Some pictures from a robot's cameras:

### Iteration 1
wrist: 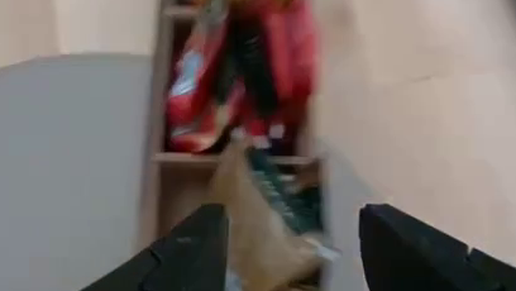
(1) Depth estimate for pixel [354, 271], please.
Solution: 22.1 centimeters
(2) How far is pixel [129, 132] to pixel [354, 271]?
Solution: 14.8 centimeters
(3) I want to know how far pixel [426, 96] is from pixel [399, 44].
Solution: 3.8 centimeters

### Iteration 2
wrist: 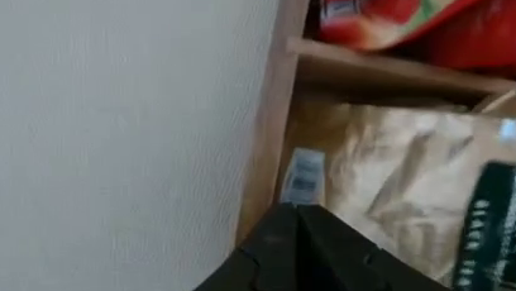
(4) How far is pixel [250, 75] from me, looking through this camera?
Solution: 15.7 centimeters
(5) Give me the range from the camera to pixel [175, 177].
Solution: 15.4 centimeters
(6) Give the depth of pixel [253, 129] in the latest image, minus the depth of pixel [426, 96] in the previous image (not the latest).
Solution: -9.5 centimeters
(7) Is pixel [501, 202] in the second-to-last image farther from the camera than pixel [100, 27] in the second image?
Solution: Yep
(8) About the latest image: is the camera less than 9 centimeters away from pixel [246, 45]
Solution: Nope
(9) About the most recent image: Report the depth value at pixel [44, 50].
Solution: 15.7 centimeters
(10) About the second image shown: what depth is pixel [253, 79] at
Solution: 15.7 centimeters
